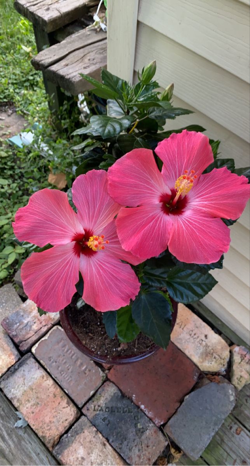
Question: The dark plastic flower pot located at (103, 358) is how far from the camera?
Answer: 86 centimeters.

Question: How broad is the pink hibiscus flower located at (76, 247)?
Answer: 17 centimeters.

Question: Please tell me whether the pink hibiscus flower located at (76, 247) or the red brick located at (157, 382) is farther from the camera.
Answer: The red brick.

